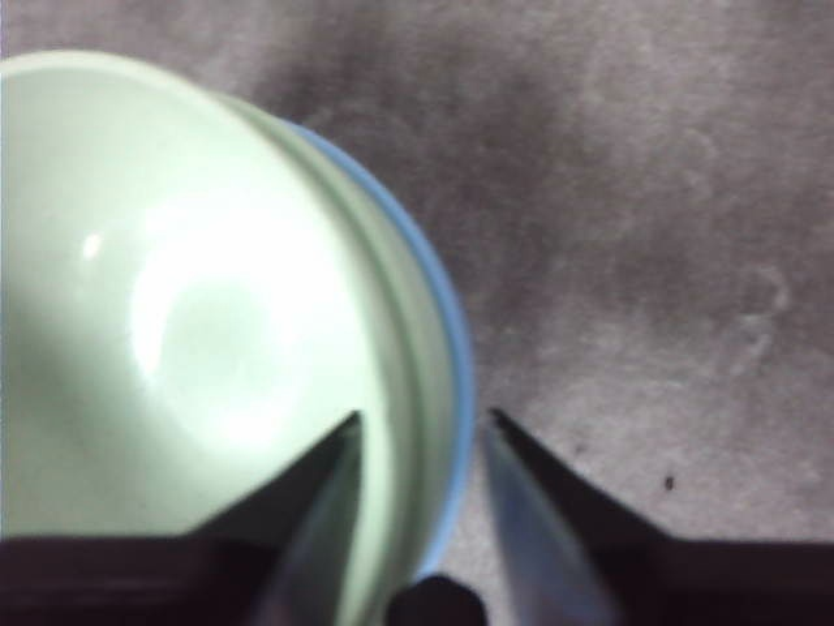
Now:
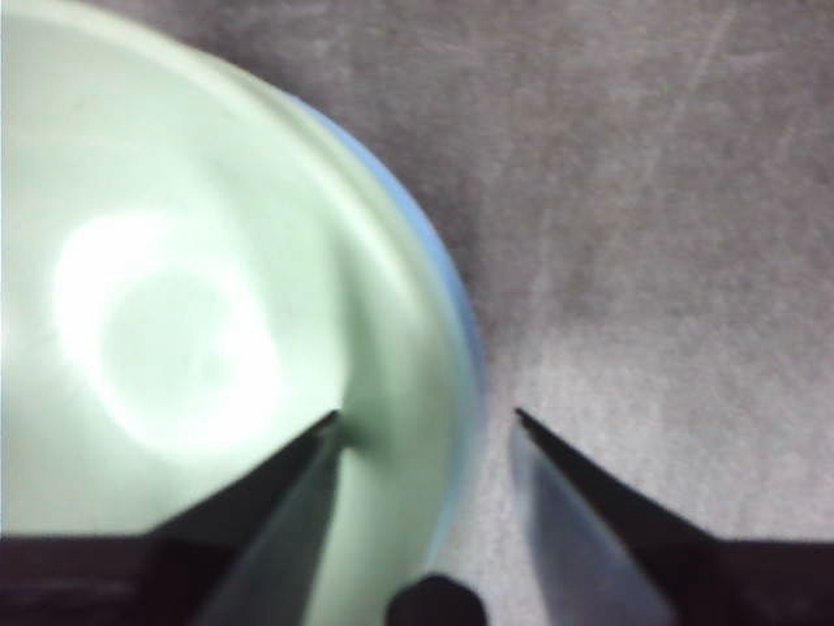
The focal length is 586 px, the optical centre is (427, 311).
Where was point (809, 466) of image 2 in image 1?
out of view
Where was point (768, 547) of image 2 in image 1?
on the gripper
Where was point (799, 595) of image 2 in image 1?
on the gripper
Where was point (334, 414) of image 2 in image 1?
on the gripper
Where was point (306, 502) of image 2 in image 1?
on the gripper
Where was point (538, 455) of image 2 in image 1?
on the gripper
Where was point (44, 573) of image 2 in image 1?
on the gripper
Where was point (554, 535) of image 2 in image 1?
on the gripper
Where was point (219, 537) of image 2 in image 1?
on the gripper
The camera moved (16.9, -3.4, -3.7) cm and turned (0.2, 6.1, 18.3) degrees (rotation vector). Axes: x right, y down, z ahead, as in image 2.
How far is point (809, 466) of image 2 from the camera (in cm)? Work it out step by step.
In image 1: out of view, so can't triangulate
Depth: about 15.0 cm
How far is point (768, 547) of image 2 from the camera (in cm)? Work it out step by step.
In image 1: it moves with the camera, so can't triangulate
Depth: about 5.9 cm
